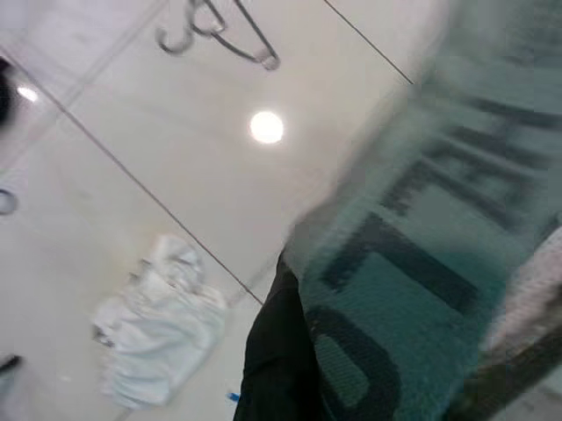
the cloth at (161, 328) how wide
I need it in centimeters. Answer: About 29.7 centimetres.
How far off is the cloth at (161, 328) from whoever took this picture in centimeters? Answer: About 68.6 centimetres.
